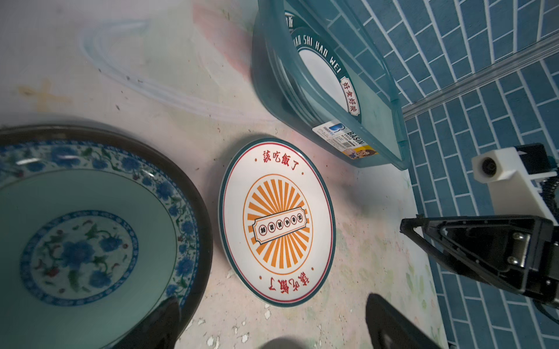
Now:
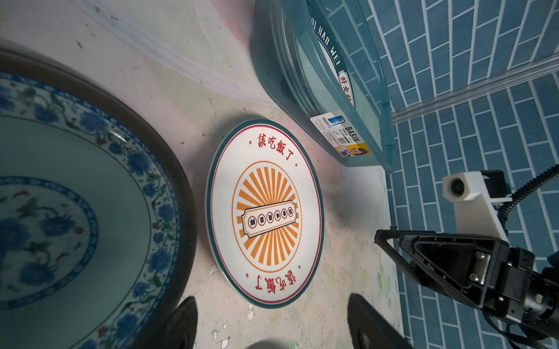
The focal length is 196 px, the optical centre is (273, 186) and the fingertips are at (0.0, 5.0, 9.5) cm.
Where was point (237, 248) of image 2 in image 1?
[249, 254]
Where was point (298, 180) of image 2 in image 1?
[305, 188]
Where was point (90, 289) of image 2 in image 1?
[135, 290]
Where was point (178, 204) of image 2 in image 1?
[196, 220]
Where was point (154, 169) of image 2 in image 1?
[176, 193]
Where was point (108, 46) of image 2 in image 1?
[137, 104]
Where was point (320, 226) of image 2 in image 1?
[332, 229]
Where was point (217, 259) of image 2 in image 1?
[231, 264]
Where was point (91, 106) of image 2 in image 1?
[128, 152]
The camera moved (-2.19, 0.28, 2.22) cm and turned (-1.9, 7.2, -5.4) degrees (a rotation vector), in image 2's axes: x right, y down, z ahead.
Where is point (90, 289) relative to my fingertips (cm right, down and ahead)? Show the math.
In image 1: (135, 290)
Lens distortion: small, but non-square pixels can throw off triangulation
Depth by eye ≈ 10.4 cm
Right of the camera ≈ -9.7 cm
Down from the camera ≈ 5.1 cm
Offset = (right, down, depth) - fingertips = (-9.7, 5.1, 10.4) - (0.0, 5.0, 9.5) = (-9.7, 0.1, 0.9) cm
Between the fingers? no
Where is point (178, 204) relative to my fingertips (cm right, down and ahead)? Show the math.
In image 1: (196, 220)
Lens distortion: small
With the camera's turn undone = (196, 220) rotated by (1.9, -7.2, 5.4) degrees = (164, 206)
Shift in x = 164 - 178 = -14 px
Pixels from centre = 164 - 273 = -109 px
Depth = (focal length · move right - pixels from centre · move ahead) / shift = (196 · (-2.19) - (-109) · 2.22) / (-14) = (-429.24 - (-241.98)) / (-14) = -187.26 / (-14) = 13.4 cm
Right of the camera = (x - centre x) · depth / focal length = (178 - 273) · 13.4 / 196 = -6.5 cm
Down from the camera = (y - centre y) · depth / focal length = (204 - 186) · 13.4 / 196 = 1.2 cm
Offset = (right, down, depth) - fingertips = (-6.5, 1.2, 13.4) - (0.0, 5.0, 9.5) = (-6.5, -3.8, 3.9) cm
Between the fingers? no
